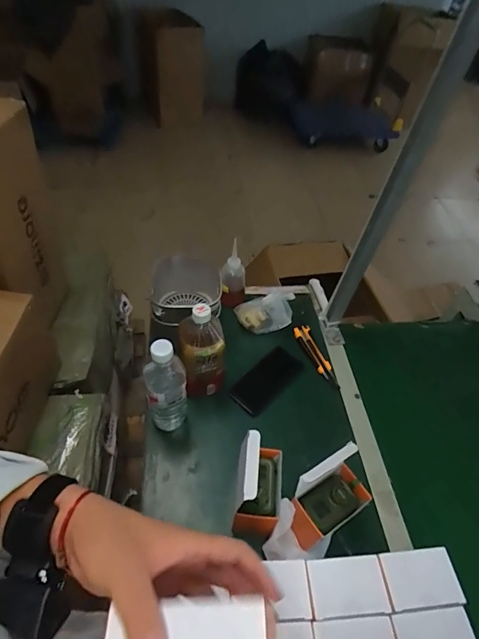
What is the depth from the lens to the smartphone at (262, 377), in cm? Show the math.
Opposite edges: (290, 354), (239, 406)
True span across the line of sight: about 15.1 cm
Span in pixels = sqrt((290 - 239)^2 + (406 - 354)^2) = 73 px
Focal length: about 380 px
Depth = focal length * true span / span in pixels = 380 * 15.1 / 73 = 78.6 cm
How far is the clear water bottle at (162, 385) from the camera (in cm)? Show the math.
Opposite edges: (158, 339), (173, 431)
True span across the line of sight: about 15.7 cm
Span in pixels = sqrt((173 - 158)^2 + (431 - 339)^2) = 93 px
Depth = focal length * true span / span in pixels = 380 * 15.7 / 93 = 64.2 cm
